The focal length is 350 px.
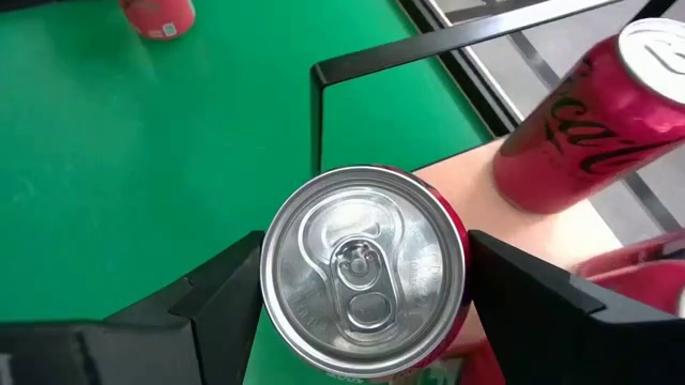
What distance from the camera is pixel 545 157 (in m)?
0.206

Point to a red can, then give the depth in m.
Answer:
[364, 266], 0.087 m

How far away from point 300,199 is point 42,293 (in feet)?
0.880

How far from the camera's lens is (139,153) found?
30.3cm

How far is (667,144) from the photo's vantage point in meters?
0.162

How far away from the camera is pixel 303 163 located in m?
0.311

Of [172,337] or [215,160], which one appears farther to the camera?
[215,160]

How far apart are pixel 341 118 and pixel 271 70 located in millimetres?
91

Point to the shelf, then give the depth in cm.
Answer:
(477, 183), 26.3 cm

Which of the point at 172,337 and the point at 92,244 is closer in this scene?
the point at 172,337

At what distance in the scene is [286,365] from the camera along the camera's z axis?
0.797ft

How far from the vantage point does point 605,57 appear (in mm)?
164

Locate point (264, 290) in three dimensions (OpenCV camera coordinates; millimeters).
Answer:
(-19, 26, 89)

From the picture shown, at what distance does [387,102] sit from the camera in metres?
0.346

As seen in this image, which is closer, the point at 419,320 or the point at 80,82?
the point at 419,320

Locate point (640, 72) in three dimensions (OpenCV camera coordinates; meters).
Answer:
(0.133, -0.052, 0.153)

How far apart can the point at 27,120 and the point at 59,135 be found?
0.035 meters

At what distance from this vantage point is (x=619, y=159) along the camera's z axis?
176mm

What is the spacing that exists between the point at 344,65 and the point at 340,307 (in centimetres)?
8.4
